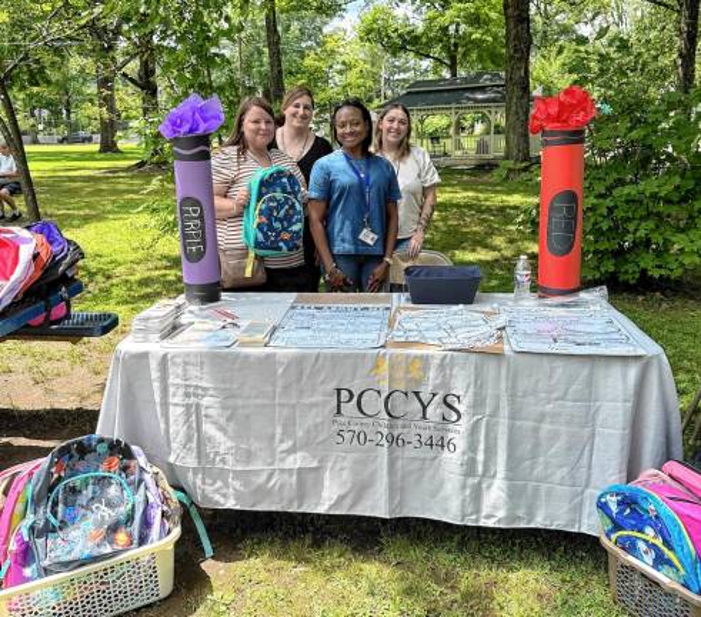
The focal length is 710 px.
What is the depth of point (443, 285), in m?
2.727
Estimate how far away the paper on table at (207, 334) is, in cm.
245.6
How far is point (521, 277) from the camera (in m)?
2.822
